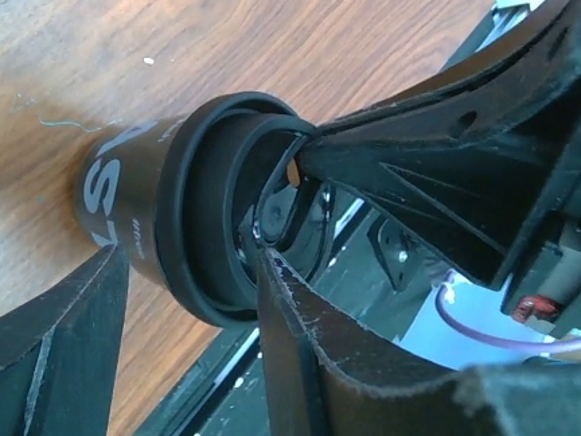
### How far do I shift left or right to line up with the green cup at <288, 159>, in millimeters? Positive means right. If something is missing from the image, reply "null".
null

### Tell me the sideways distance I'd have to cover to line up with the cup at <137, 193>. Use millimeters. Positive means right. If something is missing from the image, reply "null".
-21

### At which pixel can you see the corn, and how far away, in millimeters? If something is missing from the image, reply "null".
null

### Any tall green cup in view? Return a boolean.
False

